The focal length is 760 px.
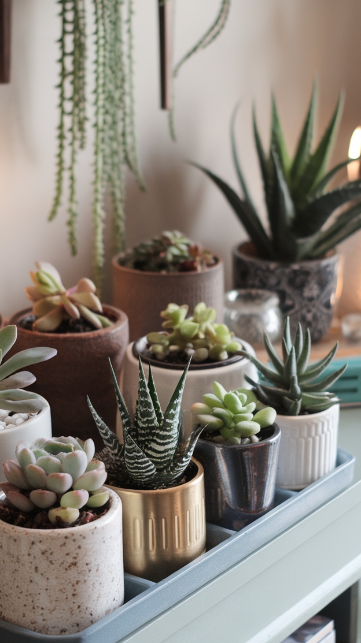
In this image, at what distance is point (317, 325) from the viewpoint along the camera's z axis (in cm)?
116

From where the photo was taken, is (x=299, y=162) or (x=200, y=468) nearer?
(x=200, y=468)

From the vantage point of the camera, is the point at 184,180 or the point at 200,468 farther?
the point at 184,180

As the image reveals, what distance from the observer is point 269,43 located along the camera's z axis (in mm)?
1361

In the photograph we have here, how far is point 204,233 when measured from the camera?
4.38 feet

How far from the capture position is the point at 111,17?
0.98 meters

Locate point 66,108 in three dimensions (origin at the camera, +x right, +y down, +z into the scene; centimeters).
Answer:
(-15, -29, 104)

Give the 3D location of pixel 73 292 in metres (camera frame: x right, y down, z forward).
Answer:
(-0.12, -0.03, 0.86)

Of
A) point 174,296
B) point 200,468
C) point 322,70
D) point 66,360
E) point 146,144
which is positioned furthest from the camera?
point 322,70

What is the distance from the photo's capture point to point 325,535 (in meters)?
0.78

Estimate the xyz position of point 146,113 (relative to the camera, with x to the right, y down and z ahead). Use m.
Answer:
(-0.05, -0.32, 1.16)

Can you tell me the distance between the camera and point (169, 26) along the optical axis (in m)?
1.09

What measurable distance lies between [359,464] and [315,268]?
0.36 m

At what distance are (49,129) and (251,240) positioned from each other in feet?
1.23

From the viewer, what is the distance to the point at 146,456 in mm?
601

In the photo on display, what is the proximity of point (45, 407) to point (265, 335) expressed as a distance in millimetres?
237

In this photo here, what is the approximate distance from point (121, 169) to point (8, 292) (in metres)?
0.25

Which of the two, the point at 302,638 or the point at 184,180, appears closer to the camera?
the point at 302,638

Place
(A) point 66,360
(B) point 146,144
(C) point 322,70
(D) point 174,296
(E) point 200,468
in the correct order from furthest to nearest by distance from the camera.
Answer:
(C) point 322,70, (B) point 146,144, (D) point 174,296, (A) point 66,360, (E) point 200,468

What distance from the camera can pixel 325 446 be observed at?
30.0 inches

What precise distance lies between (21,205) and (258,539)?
552 mm

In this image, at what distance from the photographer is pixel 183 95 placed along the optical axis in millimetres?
1226

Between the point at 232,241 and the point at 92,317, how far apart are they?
642mm
